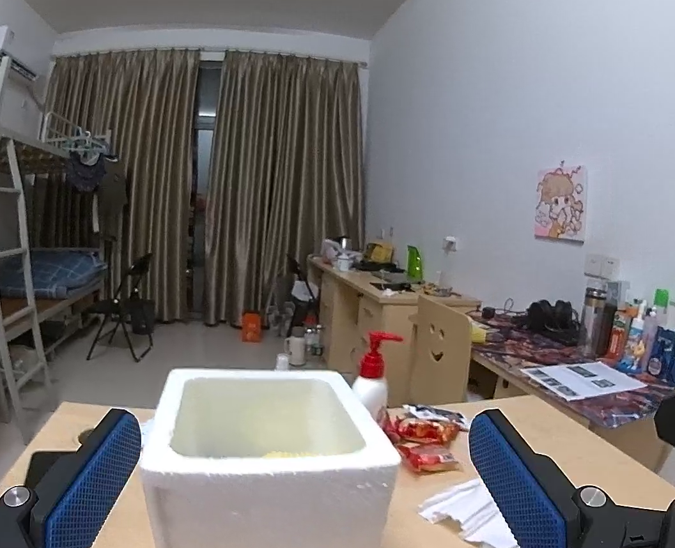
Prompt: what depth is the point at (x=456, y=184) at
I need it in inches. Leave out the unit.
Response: 85.8

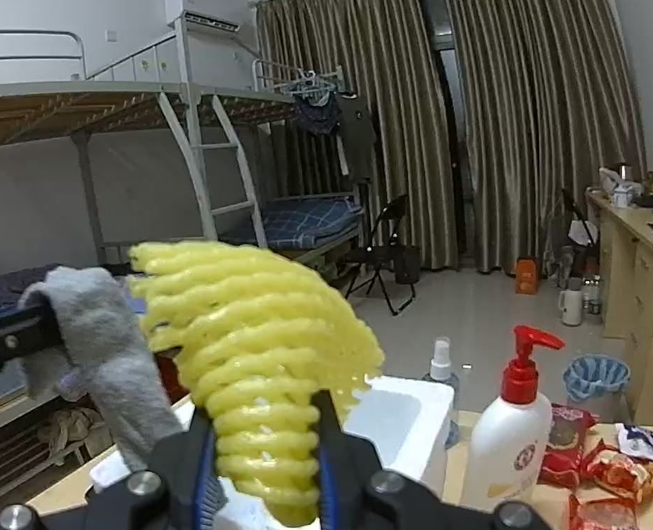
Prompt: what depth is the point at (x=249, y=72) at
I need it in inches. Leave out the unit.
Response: 146.5

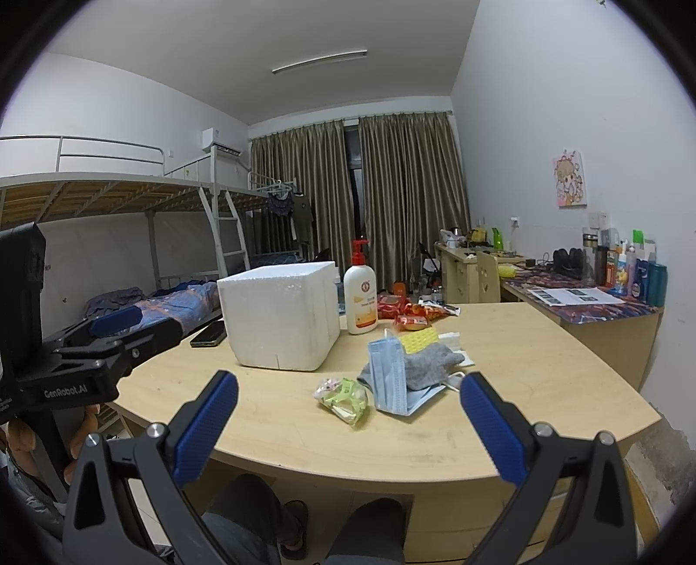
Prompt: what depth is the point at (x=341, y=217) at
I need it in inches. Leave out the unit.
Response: 147.8

